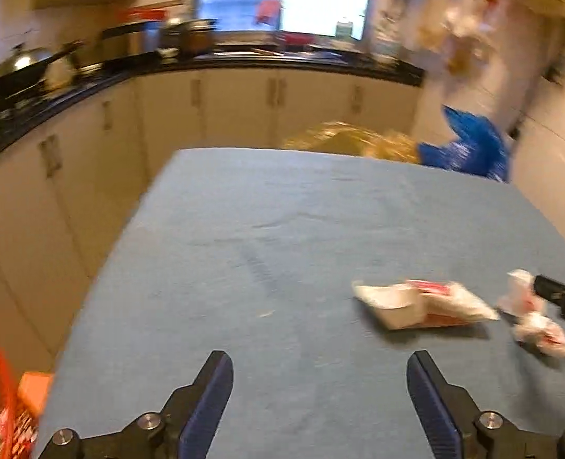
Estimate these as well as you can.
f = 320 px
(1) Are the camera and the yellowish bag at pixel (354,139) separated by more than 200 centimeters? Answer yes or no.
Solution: No.
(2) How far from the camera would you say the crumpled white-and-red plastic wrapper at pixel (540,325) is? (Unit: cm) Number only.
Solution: 22.1
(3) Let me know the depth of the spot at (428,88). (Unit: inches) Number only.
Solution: 51.7
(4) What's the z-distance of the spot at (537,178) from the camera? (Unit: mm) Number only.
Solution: 622
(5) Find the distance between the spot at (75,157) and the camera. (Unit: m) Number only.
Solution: 1.014
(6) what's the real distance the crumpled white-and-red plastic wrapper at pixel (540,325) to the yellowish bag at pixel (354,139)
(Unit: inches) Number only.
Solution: 35.3
